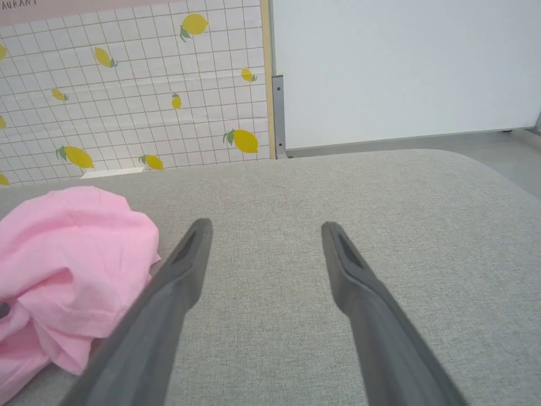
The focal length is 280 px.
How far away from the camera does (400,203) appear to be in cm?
33.5

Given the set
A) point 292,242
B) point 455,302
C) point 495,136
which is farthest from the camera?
point 495,136

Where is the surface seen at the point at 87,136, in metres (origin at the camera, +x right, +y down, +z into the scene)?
(-0.556, -0.202, 0.800)

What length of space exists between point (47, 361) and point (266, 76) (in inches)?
29.25

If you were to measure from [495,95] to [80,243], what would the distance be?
50.81 inches

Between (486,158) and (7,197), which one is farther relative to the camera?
(486,158)

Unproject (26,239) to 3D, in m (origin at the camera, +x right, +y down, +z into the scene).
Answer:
(-0.178, 0.027, 0.189)

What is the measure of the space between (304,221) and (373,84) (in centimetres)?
80.7

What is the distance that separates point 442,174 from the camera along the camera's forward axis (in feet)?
1.278

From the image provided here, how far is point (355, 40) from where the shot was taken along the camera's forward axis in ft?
2.802

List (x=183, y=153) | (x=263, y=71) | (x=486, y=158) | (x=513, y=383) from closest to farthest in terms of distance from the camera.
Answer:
(x=513, y=383) < (x=263, y=71) < (x=183, y=153) < (x=486, y=158)

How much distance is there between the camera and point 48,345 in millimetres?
176

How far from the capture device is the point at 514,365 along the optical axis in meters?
0.192

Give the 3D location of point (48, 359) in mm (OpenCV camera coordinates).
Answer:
(-159, 112, 184)

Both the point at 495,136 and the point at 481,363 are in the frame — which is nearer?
the point at 481,363

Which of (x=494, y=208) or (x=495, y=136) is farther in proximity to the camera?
(x=495, y=136)

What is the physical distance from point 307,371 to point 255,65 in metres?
0.726

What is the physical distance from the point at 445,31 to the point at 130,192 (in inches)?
40.23

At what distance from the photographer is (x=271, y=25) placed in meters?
0.758

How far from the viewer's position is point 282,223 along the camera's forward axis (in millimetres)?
310

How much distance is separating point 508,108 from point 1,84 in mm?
1640

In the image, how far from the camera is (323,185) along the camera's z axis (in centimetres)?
37.3

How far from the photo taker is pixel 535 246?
27.6cm
